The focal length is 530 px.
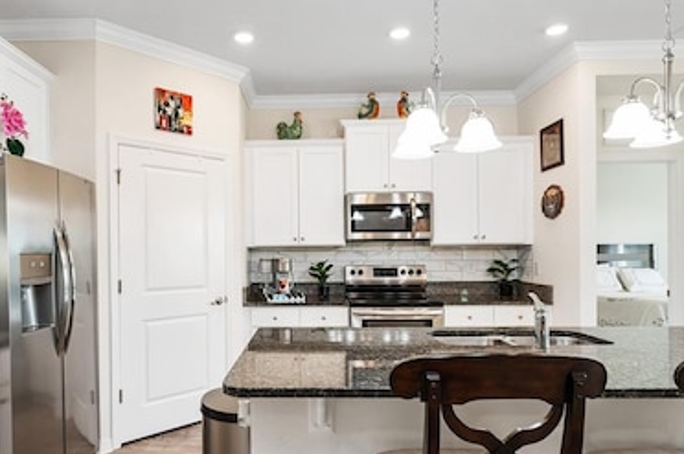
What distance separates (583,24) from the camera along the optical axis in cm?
365

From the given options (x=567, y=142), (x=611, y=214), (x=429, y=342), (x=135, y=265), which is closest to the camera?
(x=429, y=342)

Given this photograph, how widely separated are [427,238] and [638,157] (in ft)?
6.19

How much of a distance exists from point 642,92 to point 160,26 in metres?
3.80

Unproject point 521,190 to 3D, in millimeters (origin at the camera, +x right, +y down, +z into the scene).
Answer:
(1524, -304, 4784)

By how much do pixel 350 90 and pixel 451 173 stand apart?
1.17 m

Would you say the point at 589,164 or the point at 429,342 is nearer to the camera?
the point at 429,342

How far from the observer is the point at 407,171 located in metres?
4.75

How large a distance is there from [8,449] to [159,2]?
2.49 meters

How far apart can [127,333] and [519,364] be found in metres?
2.84

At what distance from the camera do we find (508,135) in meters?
5.09

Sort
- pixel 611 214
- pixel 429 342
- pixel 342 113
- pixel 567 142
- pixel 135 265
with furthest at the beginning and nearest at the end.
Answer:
1. pixel 611 214
2. pixel 342 113
3. pixel 567 142
4. pixel 135 265
5. pixel 429 342

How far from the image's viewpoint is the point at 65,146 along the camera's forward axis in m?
3.33

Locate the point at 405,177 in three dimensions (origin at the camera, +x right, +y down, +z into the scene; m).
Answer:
(0.53, -0.42, 4.75)

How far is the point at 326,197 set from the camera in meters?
4.72

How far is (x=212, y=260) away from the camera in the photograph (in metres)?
3.99

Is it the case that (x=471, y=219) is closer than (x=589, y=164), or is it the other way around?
(x=589, y=164)

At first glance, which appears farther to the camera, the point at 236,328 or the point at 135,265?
the point at 236,328

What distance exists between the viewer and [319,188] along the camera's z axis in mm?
4713

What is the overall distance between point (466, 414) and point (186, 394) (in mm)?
2537

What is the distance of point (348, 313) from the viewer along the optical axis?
4364 millimetres

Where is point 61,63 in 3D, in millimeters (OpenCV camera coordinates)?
(-1811, -1049, 3331)

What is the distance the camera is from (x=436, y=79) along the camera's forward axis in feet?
6.42
